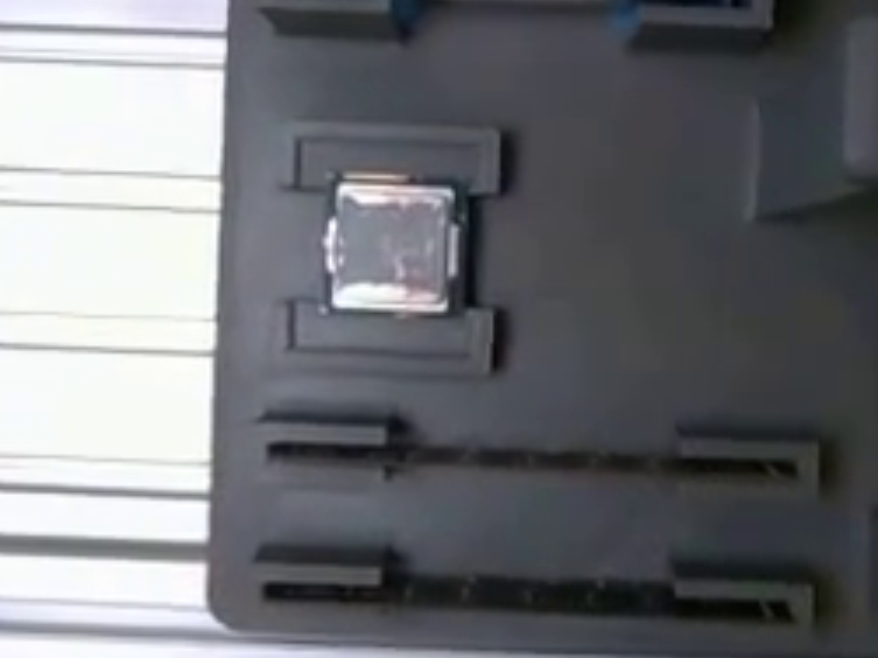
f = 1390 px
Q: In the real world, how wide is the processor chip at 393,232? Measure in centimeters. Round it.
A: The width across the processor chip at 393,232 works out to 3 centimeters.
